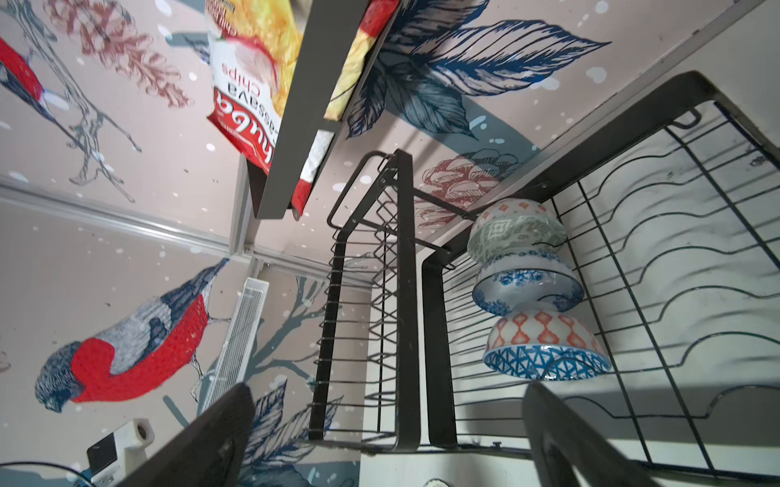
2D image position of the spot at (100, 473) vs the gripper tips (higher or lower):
lower
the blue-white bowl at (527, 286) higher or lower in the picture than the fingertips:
higher
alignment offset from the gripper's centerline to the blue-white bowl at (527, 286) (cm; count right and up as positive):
+17.9, -11.8
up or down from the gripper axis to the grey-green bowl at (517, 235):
down
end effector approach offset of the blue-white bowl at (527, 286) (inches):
8.7
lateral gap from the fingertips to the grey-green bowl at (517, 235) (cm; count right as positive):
+15.4
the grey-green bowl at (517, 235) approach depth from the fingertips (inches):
8.8
